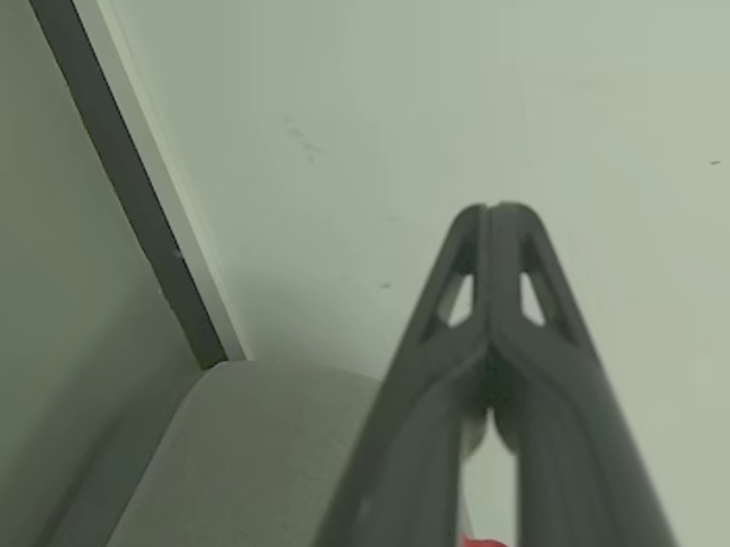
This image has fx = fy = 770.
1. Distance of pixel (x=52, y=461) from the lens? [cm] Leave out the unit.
75.6
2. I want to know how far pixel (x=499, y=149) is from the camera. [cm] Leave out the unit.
66.6
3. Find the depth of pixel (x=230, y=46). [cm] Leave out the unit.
64.5
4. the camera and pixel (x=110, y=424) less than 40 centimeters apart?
No
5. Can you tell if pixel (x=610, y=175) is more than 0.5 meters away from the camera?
Yes
